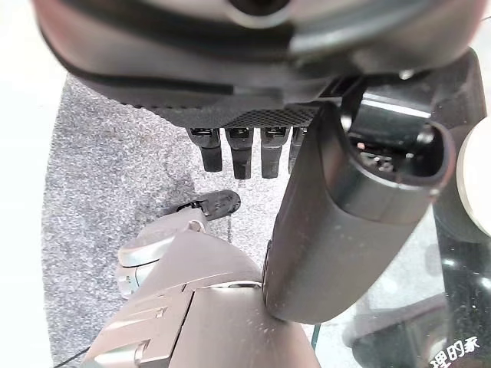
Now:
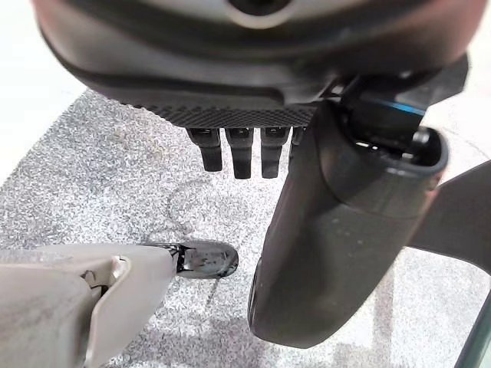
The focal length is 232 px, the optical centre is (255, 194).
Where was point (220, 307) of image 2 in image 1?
[237, 232]
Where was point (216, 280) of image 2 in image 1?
[229, 216]
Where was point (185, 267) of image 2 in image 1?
[205, 214]
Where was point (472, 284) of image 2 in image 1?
hidden
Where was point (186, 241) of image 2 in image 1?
[198, 197]
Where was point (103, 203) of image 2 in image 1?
[124, 188]
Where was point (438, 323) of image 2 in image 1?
hidden
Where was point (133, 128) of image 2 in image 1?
[116, 119]
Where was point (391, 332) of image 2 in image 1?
hidden
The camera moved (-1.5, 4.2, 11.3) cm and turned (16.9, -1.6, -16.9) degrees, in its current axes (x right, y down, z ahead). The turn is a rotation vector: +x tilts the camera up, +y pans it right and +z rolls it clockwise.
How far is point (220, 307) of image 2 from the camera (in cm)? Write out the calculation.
Match in image 1: (237, 232)
Lens distortion: small
Without the rotation = (237, 232) rotated by (-16.9, 1.6, 16.9) degrees = (220, 300)
Disparity in y = 300 − 307 = -7 px, too small to triangulate
Depth ≈ 42.4 cm
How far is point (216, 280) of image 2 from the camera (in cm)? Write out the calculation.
Match in image 1: (229, 216)
Lens distortion: small
Without the rotation = (229, 216) rotated by (-16.9, 1.6, 16.9) degrees = (218, 279)
Disparity in x = 218 − 216 = 2 px, too small to triangulate
Depth ≈ 43.6 cm
